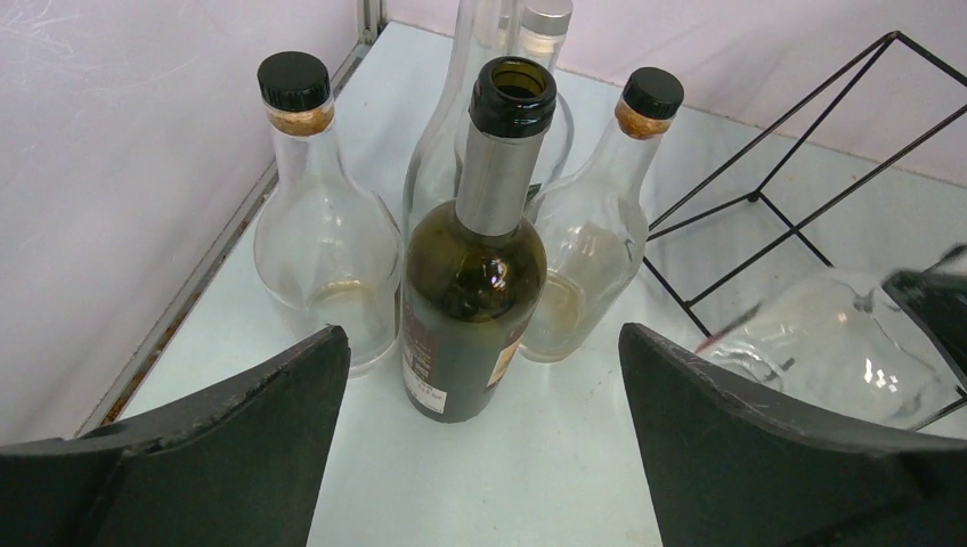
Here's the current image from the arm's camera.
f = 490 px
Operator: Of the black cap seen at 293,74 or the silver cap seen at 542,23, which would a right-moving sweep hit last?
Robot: the silver cap
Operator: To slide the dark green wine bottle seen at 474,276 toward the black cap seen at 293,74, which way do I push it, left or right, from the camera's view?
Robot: left
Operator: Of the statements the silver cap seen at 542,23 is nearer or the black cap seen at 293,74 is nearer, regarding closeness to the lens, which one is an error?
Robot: the silver cap is nearer
